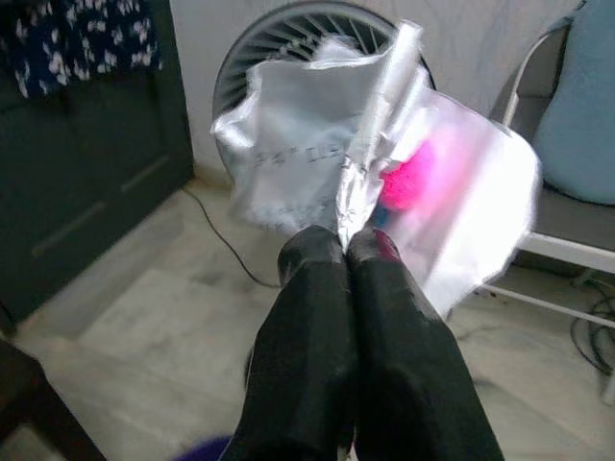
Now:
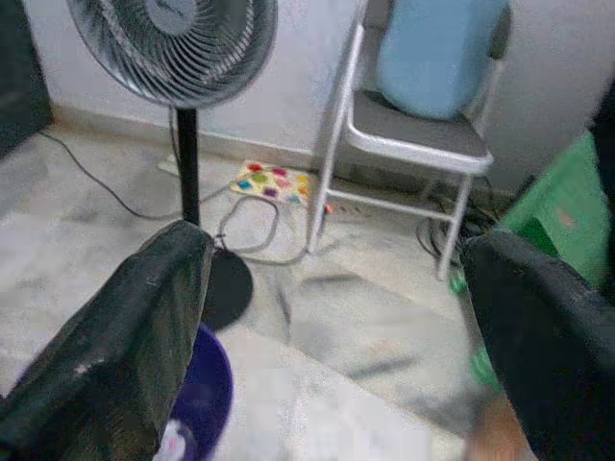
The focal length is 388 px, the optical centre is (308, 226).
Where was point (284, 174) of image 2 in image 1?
hidden
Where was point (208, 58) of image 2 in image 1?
hidden
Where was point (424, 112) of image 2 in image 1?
[595, 198]
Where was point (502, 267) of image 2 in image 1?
on the gripper
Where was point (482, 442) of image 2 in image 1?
out of view
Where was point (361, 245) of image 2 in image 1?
[497, 341]
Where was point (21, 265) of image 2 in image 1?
[152, 325]
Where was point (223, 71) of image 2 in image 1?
hidden
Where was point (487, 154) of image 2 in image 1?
out of view
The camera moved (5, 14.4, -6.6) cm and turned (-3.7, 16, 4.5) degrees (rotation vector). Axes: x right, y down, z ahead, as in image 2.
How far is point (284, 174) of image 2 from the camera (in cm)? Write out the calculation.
Same point in image 1: hidden, so can't triangulate
Estimated depth ~ 138.6 cm
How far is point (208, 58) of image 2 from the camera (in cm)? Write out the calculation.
Same point in image 1: hidden, so can't triangulate
Estimated depth ~ 53.0 cm
